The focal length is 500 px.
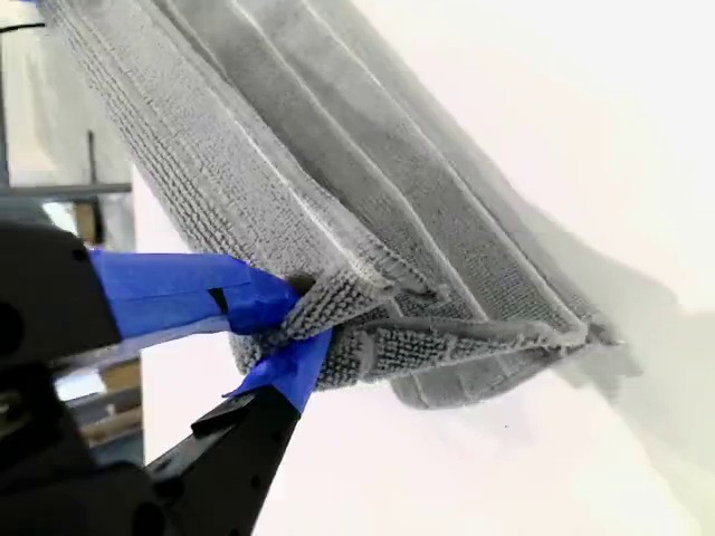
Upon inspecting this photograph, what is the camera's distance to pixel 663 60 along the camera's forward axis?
16.3cm

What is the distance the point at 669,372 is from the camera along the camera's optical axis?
18.2 cm

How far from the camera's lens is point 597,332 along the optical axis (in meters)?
0.194

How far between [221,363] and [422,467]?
0.236m

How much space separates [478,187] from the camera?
0.216 metres

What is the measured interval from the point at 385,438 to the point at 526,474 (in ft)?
0.301

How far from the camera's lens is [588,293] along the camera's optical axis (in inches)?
7.74

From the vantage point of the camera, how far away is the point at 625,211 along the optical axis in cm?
18.2

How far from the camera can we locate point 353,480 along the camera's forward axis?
1.110ft

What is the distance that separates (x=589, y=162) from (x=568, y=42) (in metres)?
0.044

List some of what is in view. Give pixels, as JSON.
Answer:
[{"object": "layered towel", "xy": [335, 169]}]

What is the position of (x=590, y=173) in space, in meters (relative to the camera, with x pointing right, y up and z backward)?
(0.084, 0.034, -0.187)

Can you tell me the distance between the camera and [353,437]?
32.7 cm

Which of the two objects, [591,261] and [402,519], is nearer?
[591,261]

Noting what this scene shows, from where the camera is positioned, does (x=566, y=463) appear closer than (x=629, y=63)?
No

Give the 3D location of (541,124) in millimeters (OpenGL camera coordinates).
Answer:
(69, 55, -196)

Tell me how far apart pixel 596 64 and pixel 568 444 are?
0.503 feet

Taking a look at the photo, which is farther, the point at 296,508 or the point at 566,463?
the point at 296,508
